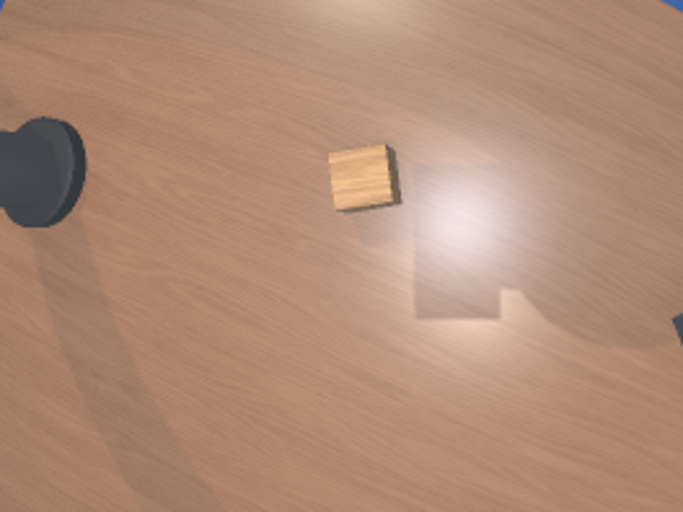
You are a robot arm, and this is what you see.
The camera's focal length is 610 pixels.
Question: Range to the spot at pixel (x=448, y=190) (centimetres)? Leave out the unit.
Answer: 40.1

Question: What is the depth value of the cube at pixel (x=363, y=179) (centimetres)? Leave out the unit.
Answer: 37.8

Question: What's the distance between the cube at pixel (x=363, y=179) and the spot at pixel (x=578, y=358) (centimetres)? Leave out the unit.
Answer: 18.4

Question: Would the spot at pixel (x=283, y=345) be more than 30 centimeters from the camera in this shot?
Answer: Yes

Question: How much is the distance from the spot at pixel (x=309, y=461) to the spot at pixel (x=448, y=190) (centimetres)? Leave out the unit.
Answer: 21.8

Question: From where this photo was taken, how far away is the spot at pixel (x=252, y=239) (centimetres)? Leave out the unit.
Answer: 43.8

Question: Camera distance of the spot at pixel (x=428, y=409) (centimetres)? Leave out the unit.
Answer: 40.8

